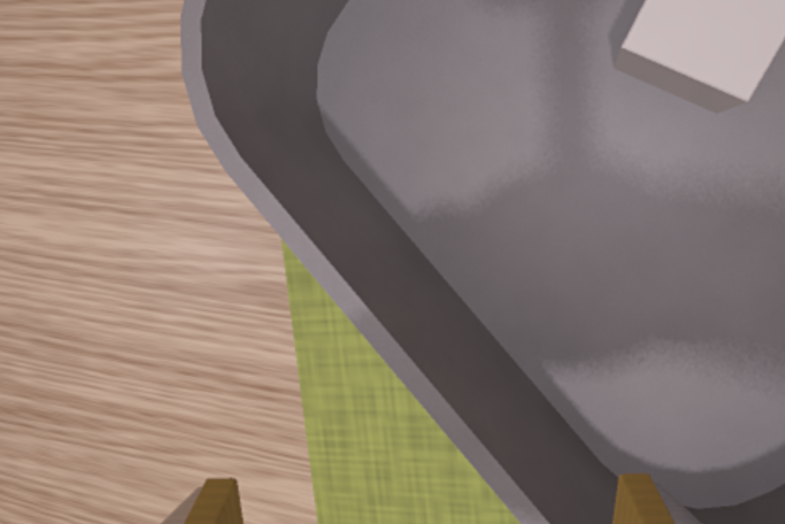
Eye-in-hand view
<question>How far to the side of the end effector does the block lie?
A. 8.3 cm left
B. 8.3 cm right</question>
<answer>B.</answer>
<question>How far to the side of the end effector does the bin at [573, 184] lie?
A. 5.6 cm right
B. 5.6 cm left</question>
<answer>A.</answer>
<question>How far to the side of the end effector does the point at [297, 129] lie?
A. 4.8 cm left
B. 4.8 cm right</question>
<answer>A.</answer>
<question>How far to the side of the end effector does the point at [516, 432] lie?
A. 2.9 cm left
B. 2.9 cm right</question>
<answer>B.</answer>
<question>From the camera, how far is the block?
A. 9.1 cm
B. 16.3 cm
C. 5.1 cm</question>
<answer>B.</answer>
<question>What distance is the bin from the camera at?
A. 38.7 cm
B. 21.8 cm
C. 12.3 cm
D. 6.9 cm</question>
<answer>B.</answer>
